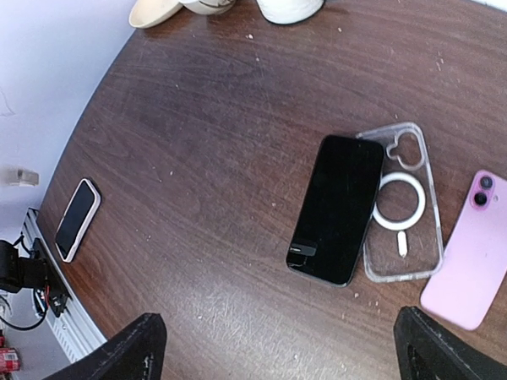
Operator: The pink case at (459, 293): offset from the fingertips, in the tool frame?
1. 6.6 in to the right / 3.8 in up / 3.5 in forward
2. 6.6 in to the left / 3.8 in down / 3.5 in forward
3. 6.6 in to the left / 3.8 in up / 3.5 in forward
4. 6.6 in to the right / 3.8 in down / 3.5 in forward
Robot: 4.
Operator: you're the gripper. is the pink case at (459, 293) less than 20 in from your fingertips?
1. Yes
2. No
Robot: 1.
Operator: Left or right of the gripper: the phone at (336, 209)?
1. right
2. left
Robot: 1.
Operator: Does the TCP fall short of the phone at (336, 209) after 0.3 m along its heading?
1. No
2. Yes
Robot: 1.
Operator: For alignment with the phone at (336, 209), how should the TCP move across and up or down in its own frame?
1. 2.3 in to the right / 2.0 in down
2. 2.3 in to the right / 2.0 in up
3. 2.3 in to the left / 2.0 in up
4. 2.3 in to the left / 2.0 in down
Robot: 1.
